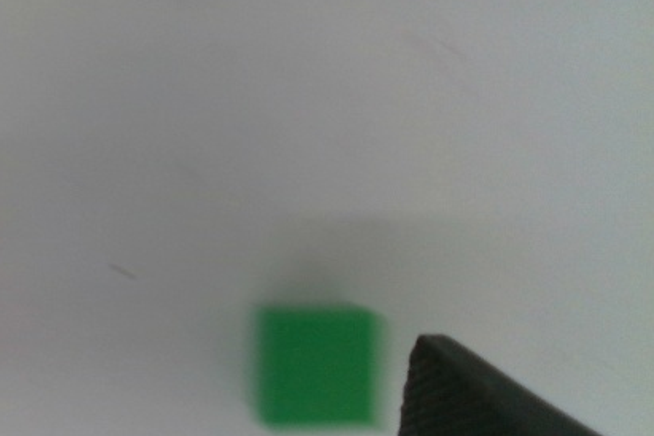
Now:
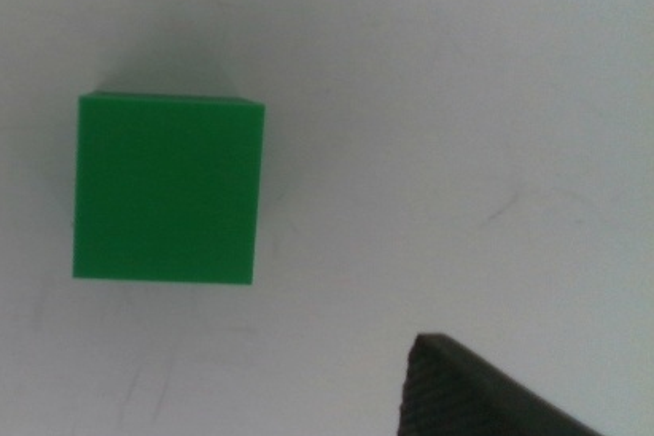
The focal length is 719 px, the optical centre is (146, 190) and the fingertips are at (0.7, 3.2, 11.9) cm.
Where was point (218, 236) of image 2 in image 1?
[346, 390]
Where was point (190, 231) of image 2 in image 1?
[329, 389]
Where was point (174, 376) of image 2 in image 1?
out of view
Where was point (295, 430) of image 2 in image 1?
out of view
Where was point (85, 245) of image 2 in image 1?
[268, 403]
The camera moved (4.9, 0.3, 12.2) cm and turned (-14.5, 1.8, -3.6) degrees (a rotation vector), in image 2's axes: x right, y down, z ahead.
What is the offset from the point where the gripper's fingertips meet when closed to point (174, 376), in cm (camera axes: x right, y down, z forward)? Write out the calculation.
Match in image 1: out of view, so can't triangulate
Depth by eye ≈ 25.5 cm
Right of the camera = (x - centre x) · depth / focal length = (174 - 146) · 25.5 / 719 = 1.0 cm
Down from the camera = (y - centre y) · depth / focal length = (376 - 190) · 25.5 / 719 = 6.6 cm
Offset = (right, down, depth) - fingertips = (1.0, 6.6, 25.5) - (0.7, 3.2, 11.9) = (0.3, 3.4, 13.6) cm
Between the fingers? no
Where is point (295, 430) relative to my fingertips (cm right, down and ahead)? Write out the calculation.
Match in image 1: out of view, so can't triangulate
Depth by eye ≈ 25.9 cm
Right of the camera = (x - centre x) · depth / focal length = (295 - 146) · 25.9 / 719 = 5.4 cm
Down from the camera = (y - centre y) · depth / focal length = (430 - 190) · 25.9 / 719 = 8.6 cm
Offset = (right, down, depth) - fingertips = (5.4, 8.6, 25.9) - (0.7, 3.2, 11.9) = (4.7, 5.4, 14.0) cm
Between the fingers? no
